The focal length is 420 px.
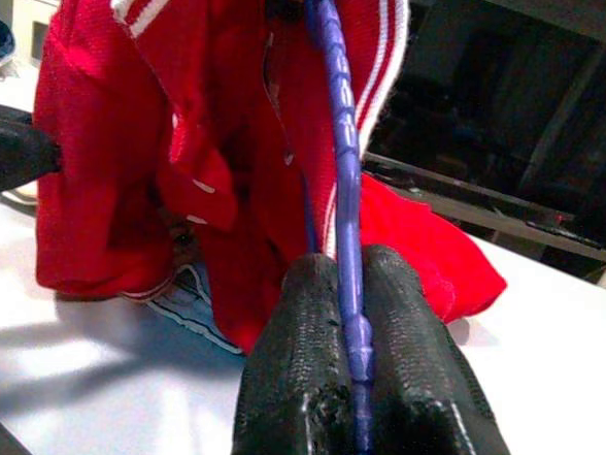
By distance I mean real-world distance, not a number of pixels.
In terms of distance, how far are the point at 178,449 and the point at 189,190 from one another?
0.358 ft

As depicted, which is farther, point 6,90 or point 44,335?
point 6,90

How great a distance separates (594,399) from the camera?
308mm

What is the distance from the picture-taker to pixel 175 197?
193 mm

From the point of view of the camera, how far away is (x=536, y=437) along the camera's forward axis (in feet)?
0.81

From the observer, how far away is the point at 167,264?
261 mm

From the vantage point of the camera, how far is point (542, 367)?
33.2 cm

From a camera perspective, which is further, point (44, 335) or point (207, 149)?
point (44, 335)

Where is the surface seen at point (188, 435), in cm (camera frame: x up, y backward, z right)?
(-9.1, -18.2, -5.0)

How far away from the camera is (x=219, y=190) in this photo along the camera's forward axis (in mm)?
175

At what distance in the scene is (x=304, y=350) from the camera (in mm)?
62

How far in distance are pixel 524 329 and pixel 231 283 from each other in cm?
30.4

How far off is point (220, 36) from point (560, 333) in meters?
0.42

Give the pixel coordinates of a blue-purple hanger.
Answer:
[337, 155]

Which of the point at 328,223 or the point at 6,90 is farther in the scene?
the point at 6,90

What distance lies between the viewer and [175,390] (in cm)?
20.4

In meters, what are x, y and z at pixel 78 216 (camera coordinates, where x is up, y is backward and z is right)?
(0.005, -0.191, -0.103)

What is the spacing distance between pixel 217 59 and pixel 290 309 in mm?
108
